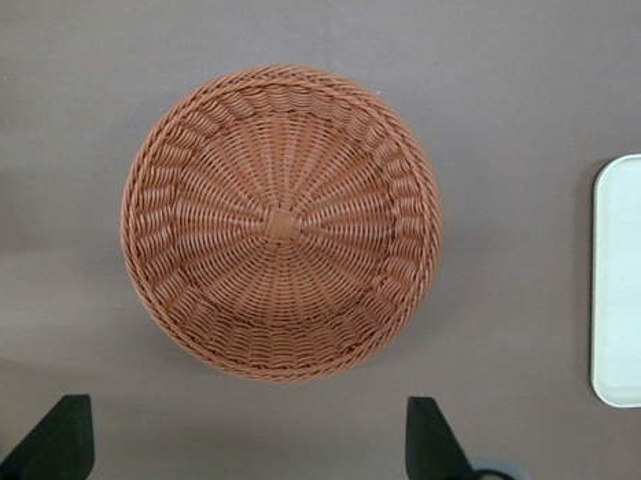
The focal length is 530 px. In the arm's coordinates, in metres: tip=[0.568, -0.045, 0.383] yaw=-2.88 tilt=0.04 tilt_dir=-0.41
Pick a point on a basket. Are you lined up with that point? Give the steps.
Basket: at (280, 222)
Where the gripper would land: (290, 233)
Gap right in the picture ~ -0.010 m
Gap up in the picture ~ 0.011 m
Picture right, in the arm's axes = (cos(yaw), sin(yaw)) = (cos(-2.88), sin(-2.88)) = (-0.966, -0.259)
Picture up, in the arm's axes = (-sin(yaw), cos(yaw)) = (0.259, -0.966)
Move = gap right * picture right + gap up * picture up = -0.010 * (-0.966, -0.259) + 0.011 * (0.259, -0.966) = (0.013, -0.008) m
Goal = tip + move = (0.568, -0.045) + (0.013, -0.008) = (0.581, -0.053) m
Length of the move = sqrt(0.013**2 + (-0.008)**2) = 0.015 m
Lined up (within 0.02 m)? 0.015 < 0.02, so yes
